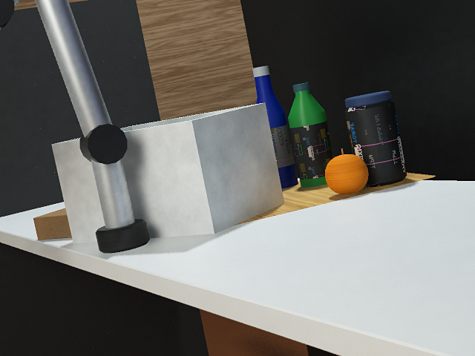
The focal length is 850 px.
From the camera, how far is the bottle at x=309, y=137 in cm?
154
Please report how much more distance separates the camera from the spot at x=40, y=53 than from the spot at x=310, y=167. In cm, please.
59
Quick one: depth of the spot at x=468, y=285 in cm?
75
How far does the bottle at x=309, y=137 sit from the jar at x=376, y=137 in cm?
18
Depth reading at the jar at x=376, y=137 in cm?
138
How far from the spot at x=40, y=53 is the spot at x=105, y=156 in cm?
97
What's the camera's distance to the spot at x=168, y=179 in cm?
129
How far does the spot at x=105, y=156 lie from the point of view of this shot in cm?
125
